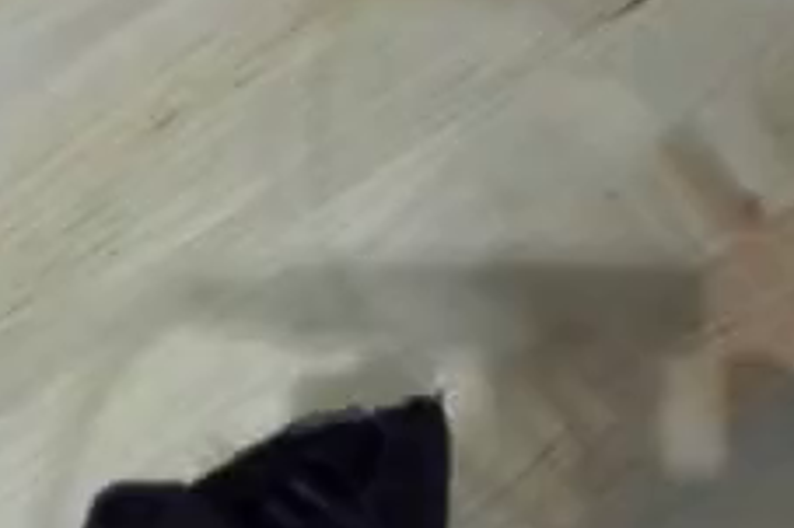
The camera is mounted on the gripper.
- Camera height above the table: 44 centimetres
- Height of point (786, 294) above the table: 0 centimetres
